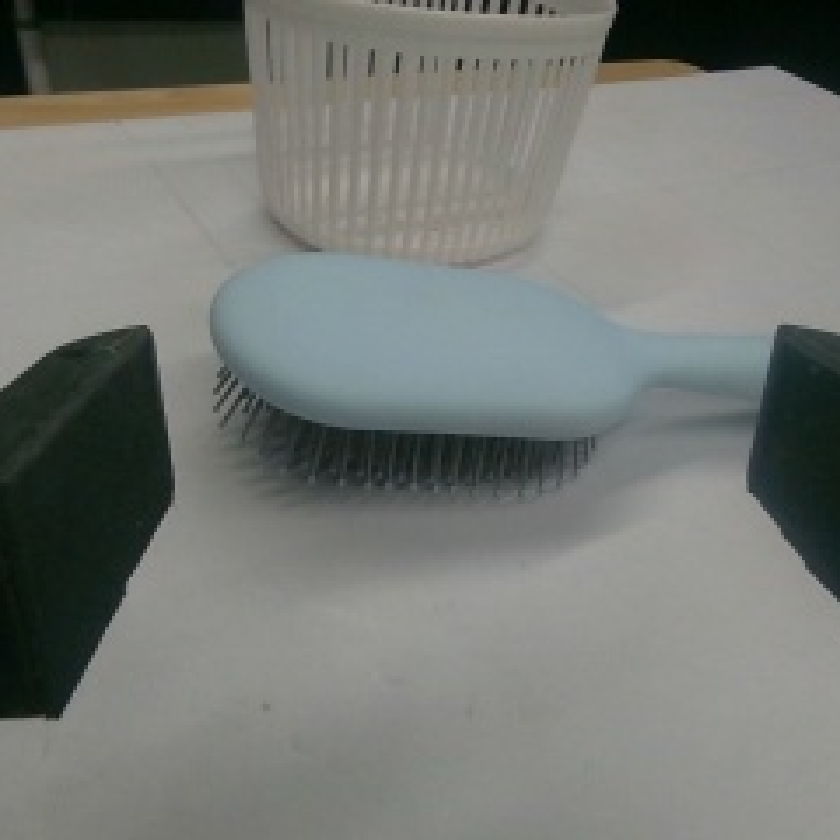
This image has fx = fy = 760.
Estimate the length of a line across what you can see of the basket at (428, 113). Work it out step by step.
Real size ≈ 12.1 cm
Edge pixels: (257, 133), (572, 133)
Size in the image = 572 - 257 = 315 px
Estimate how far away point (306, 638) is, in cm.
17.3
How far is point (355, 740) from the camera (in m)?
0.156
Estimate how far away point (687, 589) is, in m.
0.198
